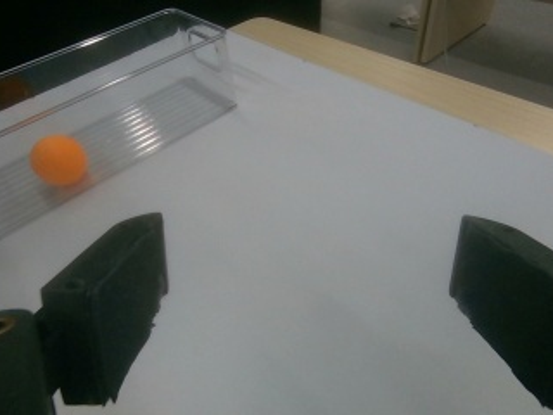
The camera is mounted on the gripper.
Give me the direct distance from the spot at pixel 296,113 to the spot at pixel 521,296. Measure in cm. 30.5
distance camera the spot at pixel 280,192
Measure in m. 0.288
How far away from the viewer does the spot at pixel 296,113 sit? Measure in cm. 36.0
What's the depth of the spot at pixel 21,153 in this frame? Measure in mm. 264
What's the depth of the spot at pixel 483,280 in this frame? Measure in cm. 8.8
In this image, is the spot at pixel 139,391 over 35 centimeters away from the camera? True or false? False
